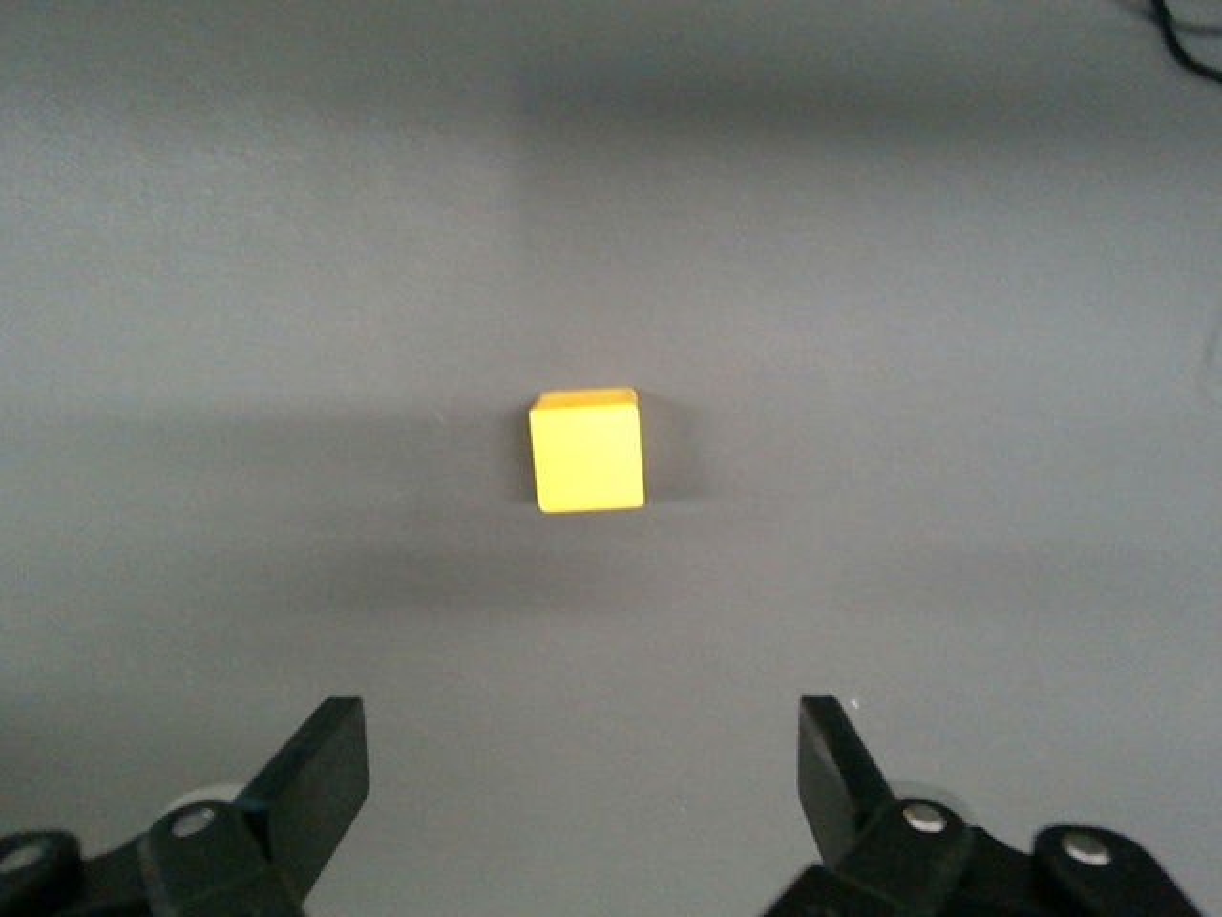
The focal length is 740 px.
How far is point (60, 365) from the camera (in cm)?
38.8
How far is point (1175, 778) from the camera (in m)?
0.456
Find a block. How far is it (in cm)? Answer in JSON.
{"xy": [583, 430], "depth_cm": 34.8}
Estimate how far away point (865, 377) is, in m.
0.391
